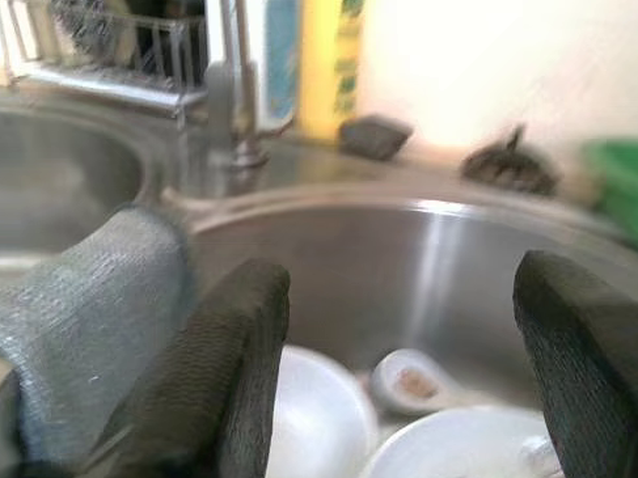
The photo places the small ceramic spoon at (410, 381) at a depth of 393 millimeters.
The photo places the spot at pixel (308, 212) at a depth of 373 millimeters.
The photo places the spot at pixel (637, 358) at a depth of 61 millimeters.
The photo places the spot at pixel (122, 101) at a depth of 487 millimeters.
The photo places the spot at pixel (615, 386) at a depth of 60 millimeters.
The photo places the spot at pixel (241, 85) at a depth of 367 millimeters.
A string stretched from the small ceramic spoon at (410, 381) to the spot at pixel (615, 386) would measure 346 millimeters.
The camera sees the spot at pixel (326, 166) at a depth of 420 millimeters.
